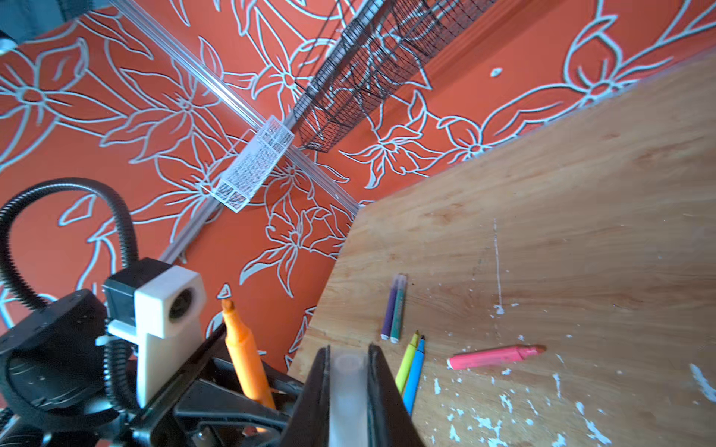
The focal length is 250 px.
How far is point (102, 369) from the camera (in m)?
0.197
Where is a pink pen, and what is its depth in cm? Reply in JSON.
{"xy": [515, 352], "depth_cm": 30.8}
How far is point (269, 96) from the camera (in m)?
0.774
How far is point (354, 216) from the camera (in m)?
1.034
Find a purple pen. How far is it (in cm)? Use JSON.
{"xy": [393, 287], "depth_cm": 55.5}
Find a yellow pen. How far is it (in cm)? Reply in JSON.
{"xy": [404, 371], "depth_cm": 41.3}
